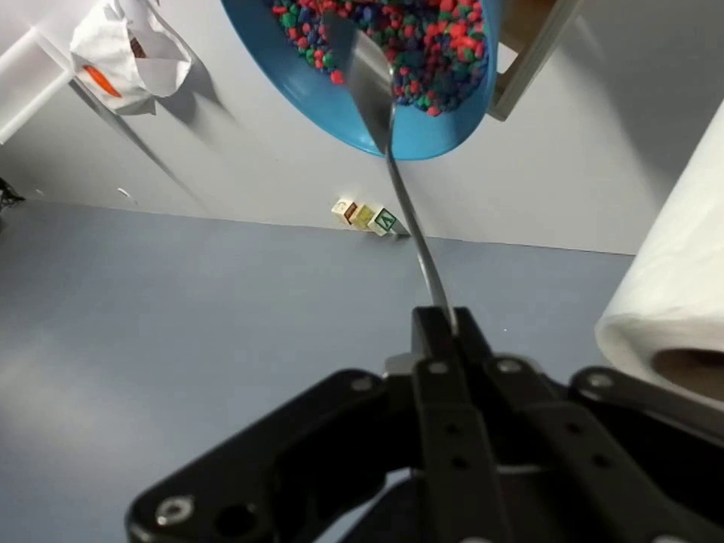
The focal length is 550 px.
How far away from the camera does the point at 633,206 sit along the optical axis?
0.567 m

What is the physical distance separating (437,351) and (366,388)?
2.7 centimetres

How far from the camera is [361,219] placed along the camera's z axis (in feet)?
2.975

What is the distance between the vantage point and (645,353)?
0.660ft

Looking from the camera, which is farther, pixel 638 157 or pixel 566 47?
pixel 638 157

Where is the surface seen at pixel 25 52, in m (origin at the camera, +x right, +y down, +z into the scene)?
(-0.699, -0.455, 1.134)

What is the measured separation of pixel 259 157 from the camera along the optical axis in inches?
39.95

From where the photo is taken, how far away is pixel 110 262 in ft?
6.134

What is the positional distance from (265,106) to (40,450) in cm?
103.1

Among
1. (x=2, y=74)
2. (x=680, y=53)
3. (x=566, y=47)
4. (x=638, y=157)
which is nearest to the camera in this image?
(x=680, y=53)

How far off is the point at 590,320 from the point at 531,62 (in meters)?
0.371

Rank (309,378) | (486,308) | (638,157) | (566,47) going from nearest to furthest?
(566,47) → (638,157) → (486,308) → (309,378)

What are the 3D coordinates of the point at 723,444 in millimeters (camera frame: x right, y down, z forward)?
(65, 31, 101)

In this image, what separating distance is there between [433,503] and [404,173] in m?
0.716

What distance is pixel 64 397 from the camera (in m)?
1.413

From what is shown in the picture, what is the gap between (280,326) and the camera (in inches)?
39.36

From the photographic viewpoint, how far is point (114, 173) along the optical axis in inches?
70.40

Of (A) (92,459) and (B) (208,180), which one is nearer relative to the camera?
(A) (92,459)

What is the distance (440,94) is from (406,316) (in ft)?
1.724

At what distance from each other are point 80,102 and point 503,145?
118.2 cm

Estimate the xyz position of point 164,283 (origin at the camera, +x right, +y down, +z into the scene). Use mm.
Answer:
(-530, 34, 1466)

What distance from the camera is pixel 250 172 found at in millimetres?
1100

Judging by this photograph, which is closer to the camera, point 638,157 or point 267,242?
point 638,157
